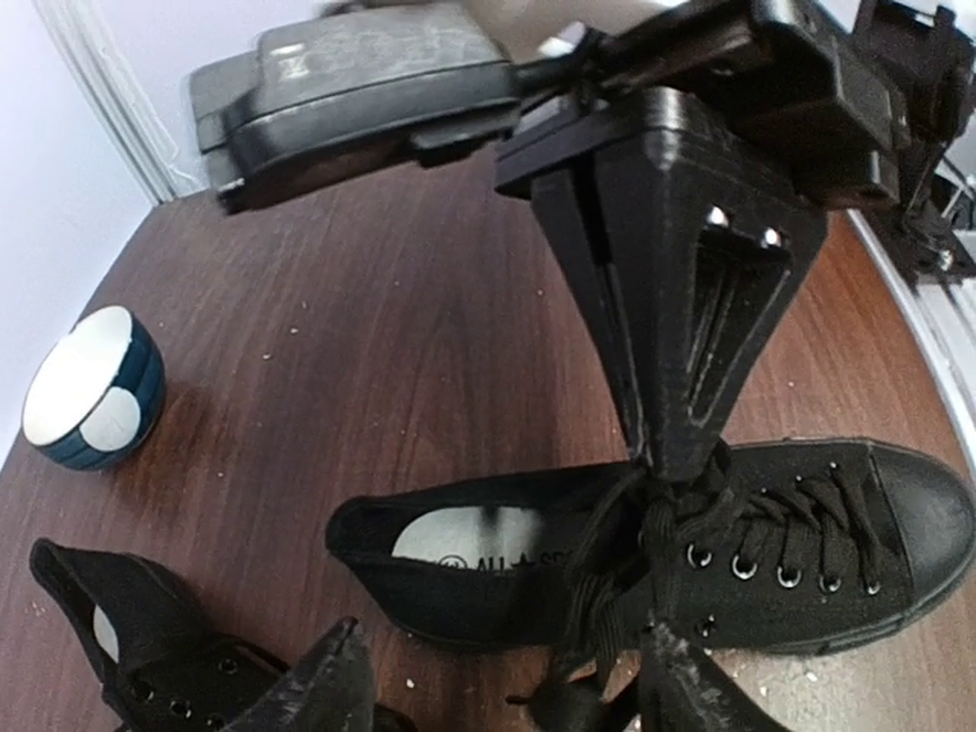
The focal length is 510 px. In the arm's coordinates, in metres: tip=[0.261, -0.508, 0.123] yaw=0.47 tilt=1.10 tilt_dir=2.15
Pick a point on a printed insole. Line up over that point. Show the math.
Printed insole: at (473, 537)
Going straight down, the gripper lands at: (563, 684)
Error right in the image ≈ -0.025 m
Error up in the image ≈ 0.048 m
Image right, in the arm's axes = (cos(yaw), sin(yaw)) = (cos(0.47), sin(0.47)) = (0.892, 0.453)
Image up, in the arm's axes = (-sin(yaw), cos(yaw)) = (-0.453, 0.892)
Move = error right · image right + error up · image up = -0.025 · (0.892, 0.453) + 0.048 · (-0.453, 0.892) = (-0.044, 0.031) m
Goal = tip + move = (0.261, -0.508) + (-0.044, 0.031) = (0.217, -0.477) m
Length of the move = √((-0.044)² + 0.031²) = 0.054 m
Lined up before moving (within 0.02 m)? 0.054 ≥ 0.02, so no
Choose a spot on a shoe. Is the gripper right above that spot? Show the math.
Shoe: at (809, 548)
Going straight down, the gripper lands at: (563, 684)
Error right in the image ≈ 0.088 m
Error up in the image ≈ 0.028 m
Image right, in the arm's axes = (cos(yaw), sin(yaw)) = (cos(0.47), sin(0.47)) = (0.892, 0.453)
Image up, in the arm's axes = (-sin(yaw), cos(yaw)) = (-0.453, 0.892)
Move = error right · image right + error up · image up = 0.088 · (0.892, 0.453) + 0.028 · (-0.453, 0.892) = (0.066, 0.065) m
Goal = tip + move = (0.261, -0.508) + (0.066, 0.065) = (0.327, -0.443) m
Length of the move = √(0.066² + 0.065²) = 0.093 m
Lined up (within 0.02 m)? 0.093 ≥ 0.02, so no
